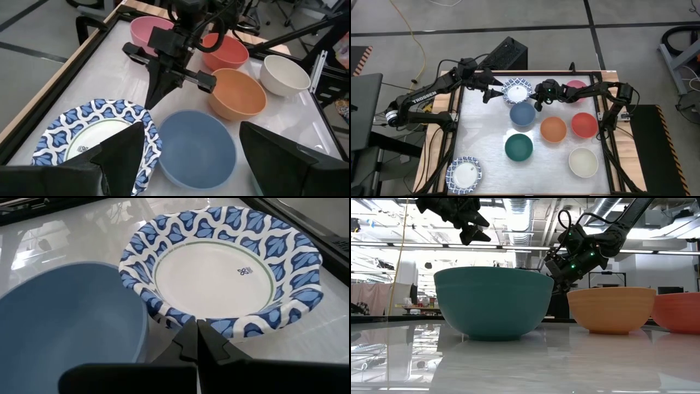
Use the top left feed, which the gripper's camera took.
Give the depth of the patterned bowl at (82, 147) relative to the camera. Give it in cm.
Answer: 31.1 cm
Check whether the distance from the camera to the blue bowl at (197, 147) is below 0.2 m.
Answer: Nope
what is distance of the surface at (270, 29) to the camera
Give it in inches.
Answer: 115.6 in
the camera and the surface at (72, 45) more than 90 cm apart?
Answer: Yep
